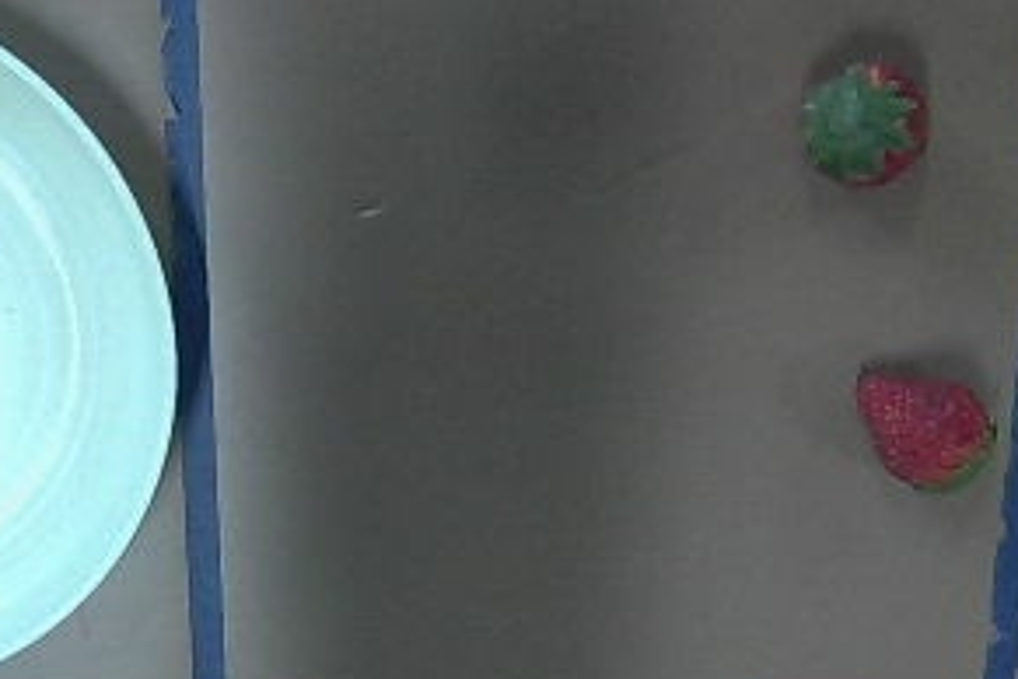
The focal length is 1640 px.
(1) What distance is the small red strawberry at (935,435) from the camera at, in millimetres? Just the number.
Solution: 448
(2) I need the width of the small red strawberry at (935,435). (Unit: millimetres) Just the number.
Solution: 34
